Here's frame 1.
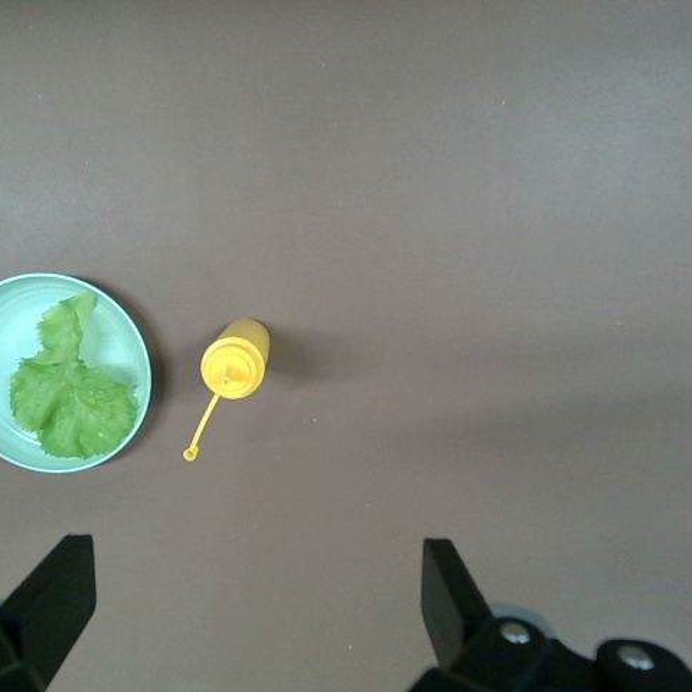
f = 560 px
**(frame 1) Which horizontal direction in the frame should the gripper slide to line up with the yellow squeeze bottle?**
Left

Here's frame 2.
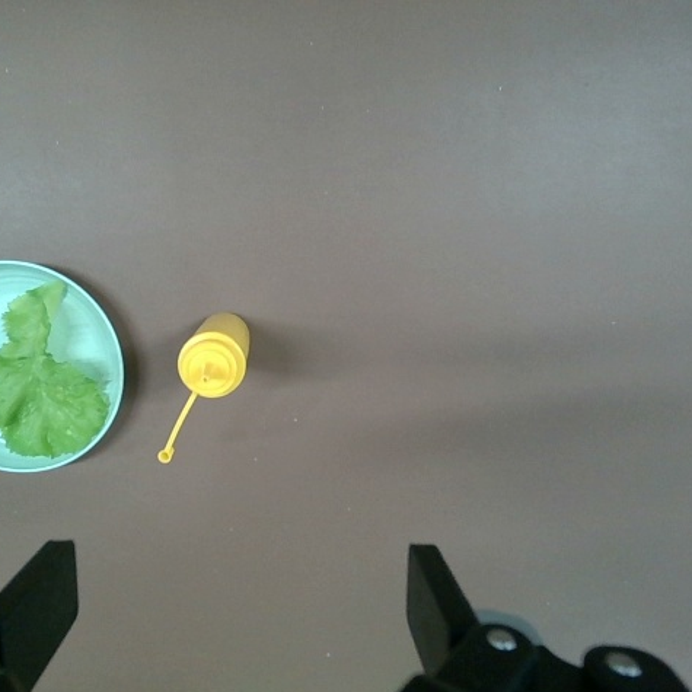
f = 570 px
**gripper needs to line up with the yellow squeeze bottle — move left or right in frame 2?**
Left

